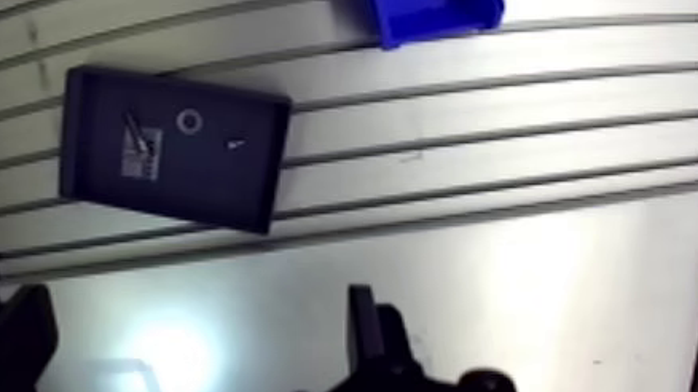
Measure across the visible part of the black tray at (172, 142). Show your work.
Actual size ≈ 13.0 cm
Edge pixels: (158, 214), (180, 82)
Apparent size = sqrt((180 - 158)^2 + (214 - 82)^2) = 134 px
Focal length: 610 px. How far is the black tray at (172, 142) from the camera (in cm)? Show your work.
Depth = focal length * actual size / apparent size = 610 * 13.0 / 134 = 59.2 cm
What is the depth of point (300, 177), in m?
0.57
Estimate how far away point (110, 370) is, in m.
0.65
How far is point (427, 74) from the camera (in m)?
0.53
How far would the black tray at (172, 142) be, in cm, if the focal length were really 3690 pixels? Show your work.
Depth = focal length * actual size / apparent size = 3690 * 13.0 / 134 = 358.0 cm
